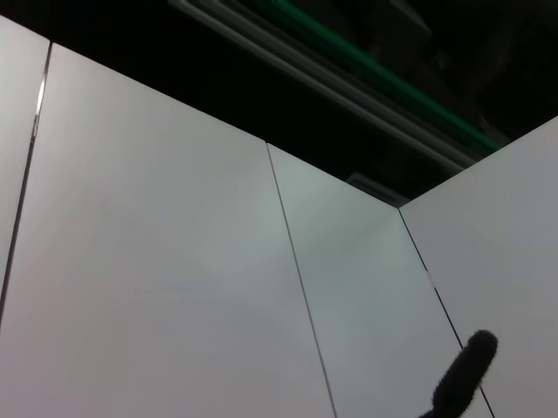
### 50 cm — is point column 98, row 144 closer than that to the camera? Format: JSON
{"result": false}

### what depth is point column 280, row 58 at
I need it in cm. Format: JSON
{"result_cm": 149.6}

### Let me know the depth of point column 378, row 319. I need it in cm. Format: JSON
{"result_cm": 80.7}

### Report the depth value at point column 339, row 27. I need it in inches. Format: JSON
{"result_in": 63.8}

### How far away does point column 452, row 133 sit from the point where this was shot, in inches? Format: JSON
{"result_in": 76.1}

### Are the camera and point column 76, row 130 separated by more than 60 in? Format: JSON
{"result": false}

